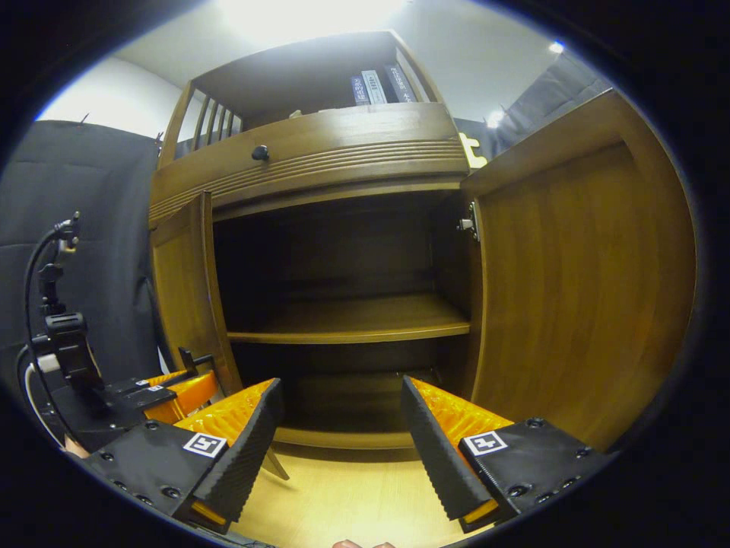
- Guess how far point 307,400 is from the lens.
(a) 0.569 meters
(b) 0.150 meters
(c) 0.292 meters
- (a)
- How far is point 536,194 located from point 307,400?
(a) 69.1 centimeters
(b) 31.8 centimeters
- (a)
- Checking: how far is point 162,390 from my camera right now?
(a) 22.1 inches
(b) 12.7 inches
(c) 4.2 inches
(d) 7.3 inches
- (d)
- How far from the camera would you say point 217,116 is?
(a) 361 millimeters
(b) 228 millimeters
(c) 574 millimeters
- (c)
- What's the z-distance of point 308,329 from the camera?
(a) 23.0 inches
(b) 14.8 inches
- (b)
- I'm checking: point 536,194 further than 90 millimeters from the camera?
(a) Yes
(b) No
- (a)
